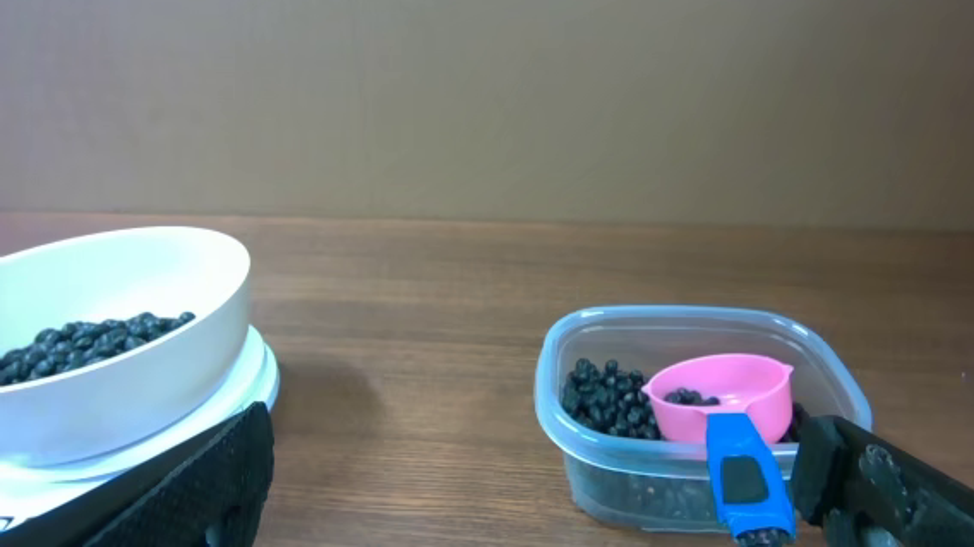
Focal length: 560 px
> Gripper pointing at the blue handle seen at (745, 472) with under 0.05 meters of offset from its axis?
No
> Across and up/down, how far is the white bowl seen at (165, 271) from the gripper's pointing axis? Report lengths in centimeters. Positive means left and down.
25.8, 10.5
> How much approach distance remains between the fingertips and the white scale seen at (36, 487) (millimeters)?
121
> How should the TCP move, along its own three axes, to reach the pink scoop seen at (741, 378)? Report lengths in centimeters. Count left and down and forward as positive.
-11.4, 13.7, 18.8
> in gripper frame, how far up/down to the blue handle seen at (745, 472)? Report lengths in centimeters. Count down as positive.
9.3
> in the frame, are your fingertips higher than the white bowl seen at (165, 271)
No
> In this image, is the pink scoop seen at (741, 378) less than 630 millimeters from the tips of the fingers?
Yes
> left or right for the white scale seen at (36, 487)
left
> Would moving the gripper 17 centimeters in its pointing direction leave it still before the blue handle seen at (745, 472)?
No
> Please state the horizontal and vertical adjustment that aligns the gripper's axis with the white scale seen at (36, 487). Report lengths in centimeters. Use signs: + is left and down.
24.8, 15.2
